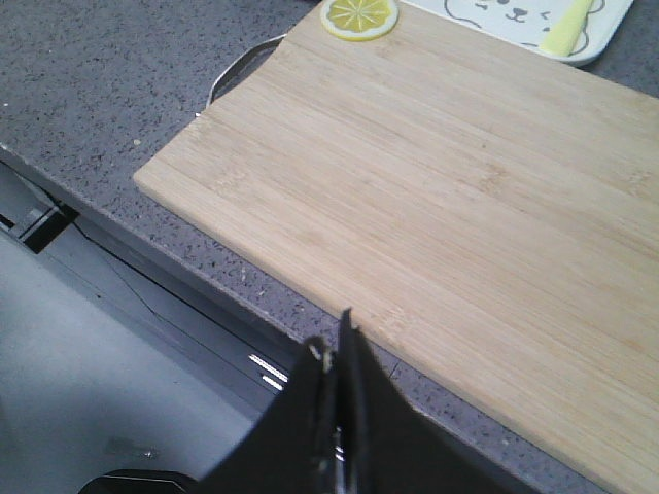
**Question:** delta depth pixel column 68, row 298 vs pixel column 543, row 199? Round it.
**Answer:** 92 cm

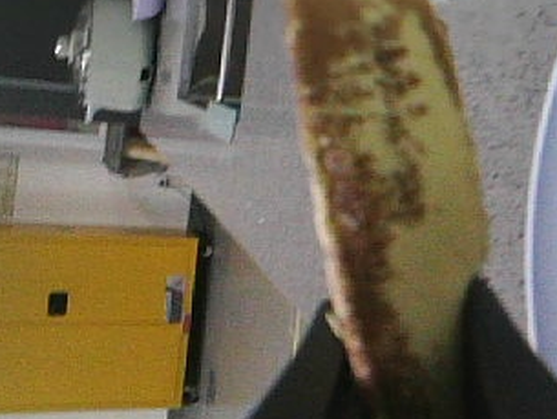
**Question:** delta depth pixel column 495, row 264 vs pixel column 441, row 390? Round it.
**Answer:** 27 cm

